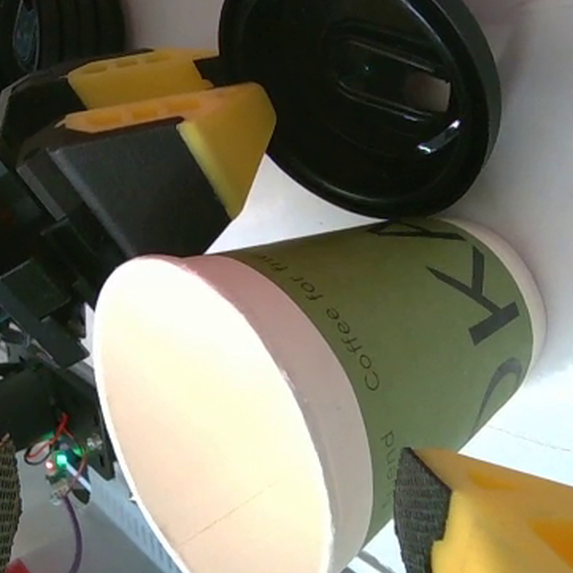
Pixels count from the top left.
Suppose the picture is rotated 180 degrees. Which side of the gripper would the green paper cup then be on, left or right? left
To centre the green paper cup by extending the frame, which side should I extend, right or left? right
